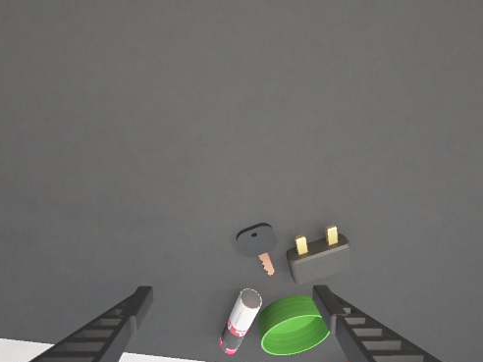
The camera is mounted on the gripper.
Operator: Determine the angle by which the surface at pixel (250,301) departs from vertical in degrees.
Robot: About 1°.
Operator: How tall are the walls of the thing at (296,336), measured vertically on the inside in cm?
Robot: About 1.8 cm.
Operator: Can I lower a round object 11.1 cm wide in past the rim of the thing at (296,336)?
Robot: No.
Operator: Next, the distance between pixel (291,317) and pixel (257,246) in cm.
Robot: About 7.4 cm.
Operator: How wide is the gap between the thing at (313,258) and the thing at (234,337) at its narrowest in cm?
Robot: About 3.0 cm.
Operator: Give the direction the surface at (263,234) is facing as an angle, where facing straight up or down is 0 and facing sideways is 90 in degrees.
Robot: About 0°.
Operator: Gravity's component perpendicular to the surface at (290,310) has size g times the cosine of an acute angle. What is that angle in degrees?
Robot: About 85°.
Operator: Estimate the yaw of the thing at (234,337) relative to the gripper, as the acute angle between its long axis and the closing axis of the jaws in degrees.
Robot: About 74°.
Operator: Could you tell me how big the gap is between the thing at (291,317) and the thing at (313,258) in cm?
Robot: About 3.0 cm.
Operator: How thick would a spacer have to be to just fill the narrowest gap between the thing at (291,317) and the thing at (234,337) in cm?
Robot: About 1.1 cm.
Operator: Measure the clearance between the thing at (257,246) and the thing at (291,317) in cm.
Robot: About 3.8 cm.
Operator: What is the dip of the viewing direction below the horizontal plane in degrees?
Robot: About 58°.
